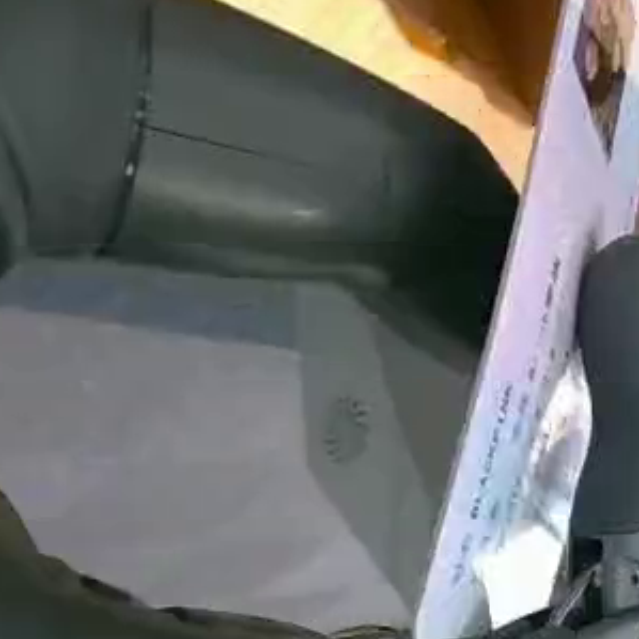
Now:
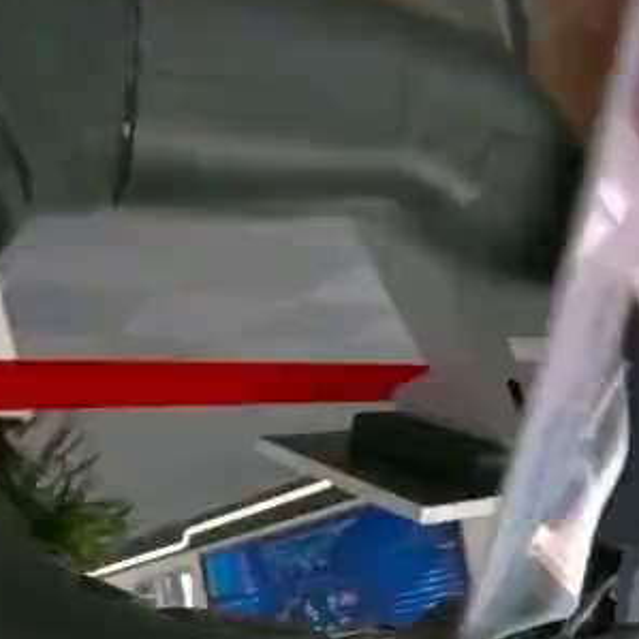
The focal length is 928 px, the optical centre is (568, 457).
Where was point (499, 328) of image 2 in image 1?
hidden
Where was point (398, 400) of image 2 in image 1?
out of view
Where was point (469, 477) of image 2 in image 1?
out of view
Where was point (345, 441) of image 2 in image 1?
out of view
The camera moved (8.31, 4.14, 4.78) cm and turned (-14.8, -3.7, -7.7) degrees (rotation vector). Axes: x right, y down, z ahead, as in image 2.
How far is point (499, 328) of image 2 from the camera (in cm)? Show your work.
Match in image 1: hidden, so can't triangulate
Estimated depth ≈ 107.9 cm
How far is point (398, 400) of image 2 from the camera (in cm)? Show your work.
Match in image 1: out of view, so can't triangulate
Estimated depth ≈ 112.5 cm
